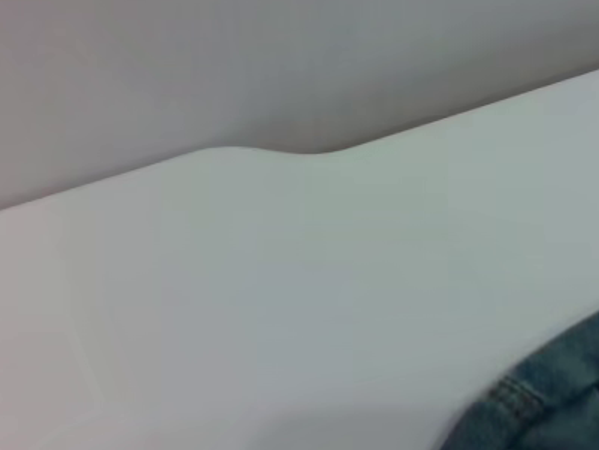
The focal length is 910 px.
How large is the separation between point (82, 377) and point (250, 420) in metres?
0.069

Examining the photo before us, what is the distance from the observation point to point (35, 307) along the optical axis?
1.238ft

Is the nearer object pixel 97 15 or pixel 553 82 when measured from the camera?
pixel 97 15

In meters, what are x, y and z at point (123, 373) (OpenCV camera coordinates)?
(-0.067, 0.056, 0.354)

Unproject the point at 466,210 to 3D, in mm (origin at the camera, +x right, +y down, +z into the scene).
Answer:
(70, -6, 377)

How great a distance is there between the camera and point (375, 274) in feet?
1.195

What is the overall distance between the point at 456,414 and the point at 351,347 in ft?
0.152

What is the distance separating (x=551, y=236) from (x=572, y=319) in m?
0.037

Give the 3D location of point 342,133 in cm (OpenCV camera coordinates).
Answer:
(2.0, -4.3, 42.8)

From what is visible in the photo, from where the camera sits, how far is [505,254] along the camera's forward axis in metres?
0.361

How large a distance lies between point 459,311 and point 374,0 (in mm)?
130

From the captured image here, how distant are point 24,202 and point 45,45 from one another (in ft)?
0.310

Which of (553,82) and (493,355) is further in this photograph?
(553,82)

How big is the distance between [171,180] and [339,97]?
84 millimetres

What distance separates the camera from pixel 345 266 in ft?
1.208

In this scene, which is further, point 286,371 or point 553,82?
point 553,82

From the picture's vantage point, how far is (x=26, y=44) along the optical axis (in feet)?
1.093

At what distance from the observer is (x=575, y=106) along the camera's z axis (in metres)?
0.403

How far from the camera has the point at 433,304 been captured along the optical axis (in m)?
0.353

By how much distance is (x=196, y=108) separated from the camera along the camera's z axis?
0.387 metres

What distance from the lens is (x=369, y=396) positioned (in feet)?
1.096
